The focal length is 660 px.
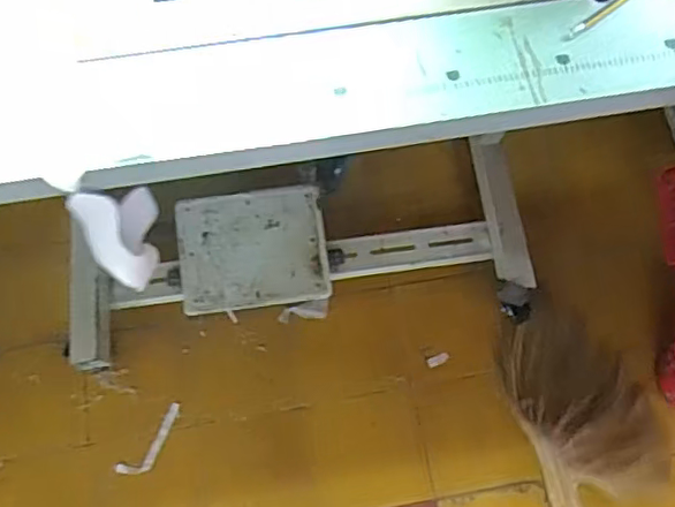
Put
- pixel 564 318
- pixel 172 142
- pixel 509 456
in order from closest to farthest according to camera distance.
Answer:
pixel 172 142, pixel 509 456, pixel 564 318

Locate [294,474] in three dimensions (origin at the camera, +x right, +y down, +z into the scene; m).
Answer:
(-0.080, 0.408, 1.212)

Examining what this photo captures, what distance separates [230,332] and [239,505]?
1.022 ft

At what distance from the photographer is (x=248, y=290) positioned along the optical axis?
1165mm

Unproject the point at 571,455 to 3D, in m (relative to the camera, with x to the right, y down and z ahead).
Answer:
(0.378, 0.326, 1.056)

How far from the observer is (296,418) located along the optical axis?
1.23 m

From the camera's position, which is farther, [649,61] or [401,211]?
[401,211]

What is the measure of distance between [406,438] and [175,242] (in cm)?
55.1

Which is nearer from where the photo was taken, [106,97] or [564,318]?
[106,97]

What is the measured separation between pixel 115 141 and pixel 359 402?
81.8 centimetres

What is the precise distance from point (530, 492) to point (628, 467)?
19.4 cm

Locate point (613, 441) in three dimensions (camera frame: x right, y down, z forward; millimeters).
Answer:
(496, 339, 1179)

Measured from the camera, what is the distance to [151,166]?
21.79 inches

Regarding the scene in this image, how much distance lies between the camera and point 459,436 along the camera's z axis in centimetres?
119.7

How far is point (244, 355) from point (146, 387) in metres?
0.18

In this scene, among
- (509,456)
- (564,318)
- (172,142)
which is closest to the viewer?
(172,142)

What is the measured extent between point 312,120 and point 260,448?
806 mm

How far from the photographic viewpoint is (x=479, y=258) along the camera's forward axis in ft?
4.01

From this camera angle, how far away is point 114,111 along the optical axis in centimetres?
54.3

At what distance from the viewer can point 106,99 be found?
545mm

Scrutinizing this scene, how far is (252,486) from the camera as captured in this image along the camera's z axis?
3.931 ft

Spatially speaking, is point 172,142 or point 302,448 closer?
point 172,142

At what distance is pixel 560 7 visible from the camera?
0.60m
